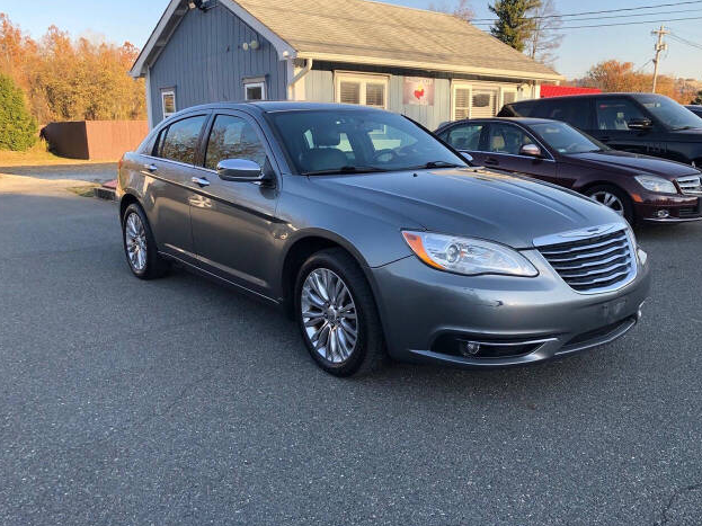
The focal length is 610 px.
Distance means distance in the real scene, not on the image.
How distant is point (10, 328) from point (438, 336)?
11.0 feet

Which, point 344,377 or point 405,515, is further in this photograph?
point 344,377

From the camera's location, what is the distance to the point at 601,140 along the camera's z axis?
31.4 ft

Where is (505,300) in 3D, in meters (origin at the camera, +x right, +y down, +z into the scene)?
(0.75, 0.18, 2.94)

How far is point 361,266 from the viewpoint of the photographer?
3324 mm

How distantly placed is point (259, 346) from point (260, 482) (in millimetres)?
1623

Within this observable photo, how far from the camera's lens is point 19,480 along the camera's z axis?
2631 millimetres

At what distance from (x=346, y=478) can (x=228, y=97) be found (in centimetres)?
1459

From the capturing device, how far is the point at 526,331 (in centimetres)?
297

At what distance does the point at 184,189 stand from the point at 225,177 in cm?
95

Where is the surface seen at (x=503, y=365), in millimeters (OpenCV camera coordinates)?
(762, 513, 3038)

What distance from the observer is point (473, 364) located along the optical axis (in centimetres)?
305

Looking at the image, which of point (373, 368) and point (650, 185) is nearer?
point (373, 368)

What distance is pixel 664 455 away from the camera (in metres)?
2.77

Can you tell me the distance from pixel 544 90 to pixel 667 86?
52.3m

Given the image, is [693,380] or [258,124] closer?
[693,380]

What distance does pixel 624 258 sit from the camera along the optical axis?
3.47m

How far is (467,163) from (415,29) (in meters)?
14.7

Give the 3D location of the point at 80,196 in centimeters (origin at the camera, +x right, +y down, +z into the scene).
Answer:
(-581, -143, 1309)

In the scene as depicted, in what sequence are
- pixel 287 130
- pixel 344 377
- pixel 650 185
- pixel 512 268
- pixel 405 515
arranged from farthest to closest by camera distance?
pixel 650 185 → pixel 287 130 → pixel 344 377 → pixel 512 268 → pixel 405 515

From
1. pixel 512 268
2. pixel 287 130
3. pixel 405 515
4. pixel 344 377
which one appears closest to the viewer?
pixel 405 515

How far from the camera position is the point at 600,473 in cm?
265

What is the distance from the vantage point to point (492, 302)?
116 inches
